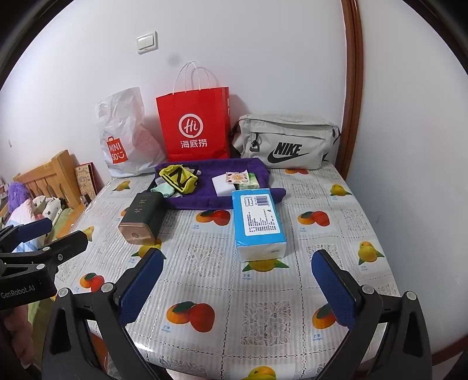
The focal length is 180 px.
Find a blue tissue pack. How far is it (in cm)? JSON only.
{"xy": [260, 239], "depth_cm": 30.5}
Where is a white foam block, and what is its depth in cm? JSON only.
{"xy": [223, 189], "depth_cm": 45.9}
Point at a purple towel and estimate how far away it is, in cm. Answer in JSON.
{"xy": [204, 198], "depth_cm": 43.3}
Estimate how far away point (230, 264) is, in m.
0.329
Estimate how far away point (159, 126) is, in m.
0.655
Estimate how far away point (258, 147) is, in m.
0.572
